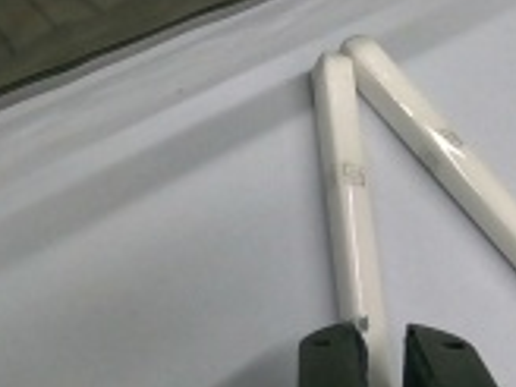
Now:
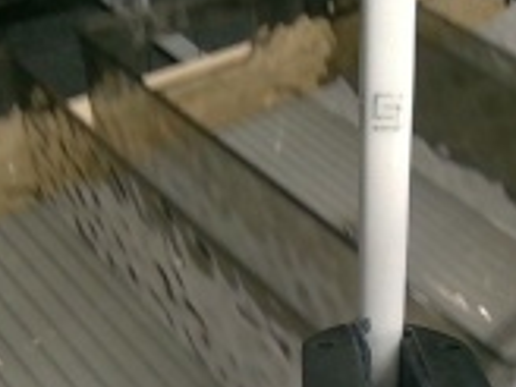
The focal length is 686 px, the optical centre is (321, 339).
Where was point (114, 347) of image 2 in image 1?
out of view
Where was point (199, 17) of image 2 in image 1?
out of view
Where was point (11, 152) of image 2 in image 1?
out of view
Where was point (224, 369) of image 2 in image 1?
out of view
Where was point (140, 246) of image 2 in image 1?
out of view
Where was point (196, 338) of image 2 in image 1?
out of view
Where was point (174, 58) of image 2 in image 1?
out of view
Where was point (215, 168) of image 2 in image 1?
out of view
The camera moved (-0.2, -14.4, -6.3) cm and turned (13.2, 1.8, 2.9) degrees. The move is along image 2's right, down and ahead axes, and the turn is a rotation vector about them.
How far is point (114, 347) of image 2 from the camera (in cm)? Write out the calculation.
Same point in image 1: out of view, so can't triangulate
Estimated depth: about 29.6 cm
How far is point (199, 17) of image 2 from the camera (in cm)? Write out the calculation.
Same point in image 1: out of view, so can't triangulate
Estimated depth: about 37.3 cm
